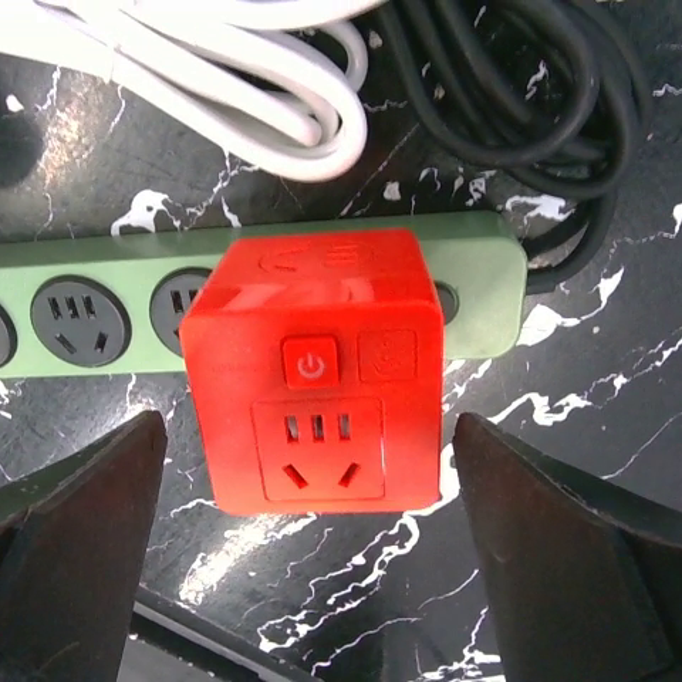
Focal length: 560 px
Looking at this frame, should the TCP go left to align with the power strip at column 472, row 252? no
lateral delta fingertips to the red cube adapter 0.001 m right
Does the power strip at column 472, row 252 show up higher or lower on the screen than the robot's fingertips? higher
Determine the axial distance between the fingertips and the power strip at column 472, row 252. 0.056 m
